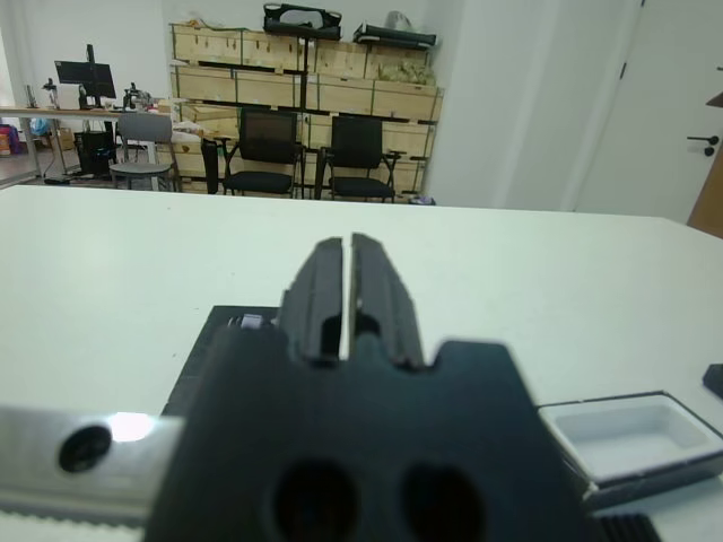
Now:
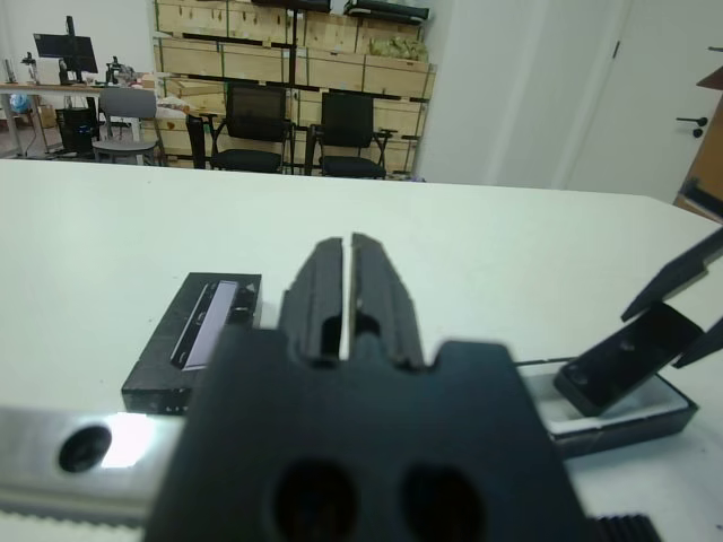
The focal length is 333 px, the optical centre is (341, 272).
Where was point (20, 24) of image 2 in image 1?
[42, 52]
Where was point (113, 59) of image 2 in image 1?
[131, 85]
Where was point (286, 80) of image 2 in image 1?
[297, 105]
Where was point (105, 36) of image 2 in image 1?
[124, 64]
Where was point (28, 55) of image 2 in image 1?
[49, 81]
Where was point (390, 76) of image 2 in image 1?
[398, 100]
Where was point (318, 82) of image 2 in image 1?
[328, 107]
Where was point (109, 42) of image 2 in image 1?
[127, 69]
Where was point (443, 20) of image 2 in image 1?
[450, 46]
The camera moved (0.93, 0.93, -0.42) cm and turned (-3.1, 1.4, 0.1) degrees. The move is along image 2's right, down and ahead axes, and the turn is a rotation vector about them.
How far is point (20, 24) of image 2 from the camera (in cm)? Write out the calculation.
Same point in image 1: (42, 52)
Lens distortion: too large to triangulate
Estimated depth ≈ 293.4 cm
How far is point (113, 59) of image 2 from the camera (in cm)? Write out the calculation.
Same point in image 1: (131, 85)
Lens distortion: small
Without the rotation = (131, 85) rotated by (3.1, -1.4, -0.1) degrees = (112, 58)
Parallax in x = 112 - 113 = -1 px, too small to triangulate
Estimated depth ≈ 307.9 cm
